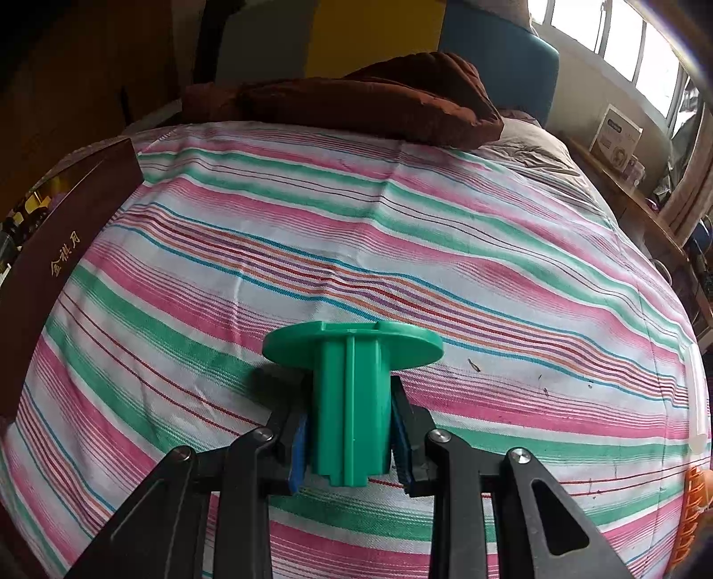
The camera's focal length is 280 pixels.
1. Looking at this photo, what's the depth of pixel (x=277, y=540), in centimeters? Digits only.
7.9
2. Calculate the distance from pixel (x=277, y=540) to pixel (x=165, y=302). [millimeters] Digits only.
136
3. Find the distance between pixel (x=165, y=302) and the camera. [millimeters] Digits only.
132
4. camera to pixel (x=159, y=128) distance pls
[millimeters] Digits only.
322
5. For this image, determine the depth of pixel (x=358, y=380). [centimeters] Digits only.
9.0
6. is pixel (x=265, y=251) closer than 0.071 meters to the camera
No.
